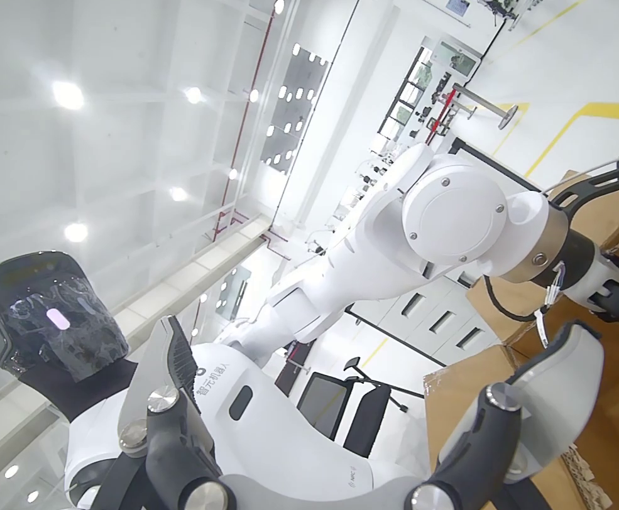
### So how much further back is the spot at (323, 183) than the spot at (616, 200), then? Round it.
5.6 meters

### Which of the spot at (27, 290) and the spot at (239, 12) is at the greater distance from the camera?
The spot at (239, 12)

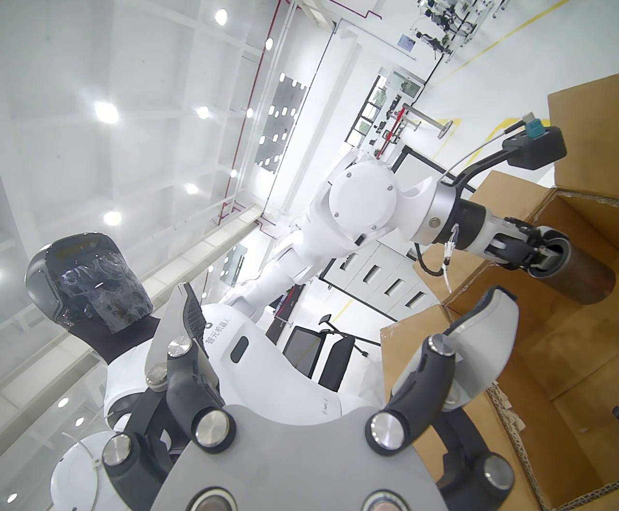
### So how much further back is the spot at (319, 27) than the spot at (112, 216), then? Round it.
0.8 meters

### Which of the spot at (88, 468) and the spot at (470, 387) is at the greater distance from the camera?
The spot at (88, 468)

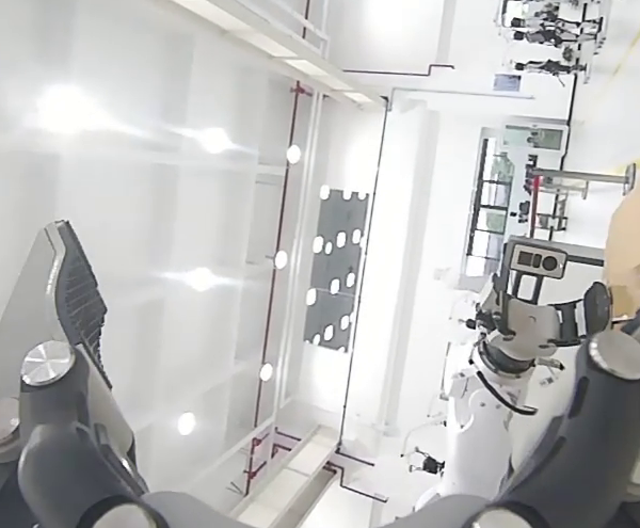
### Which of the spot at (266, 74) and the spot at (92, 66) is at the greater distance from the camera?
The spot at (266, 74)

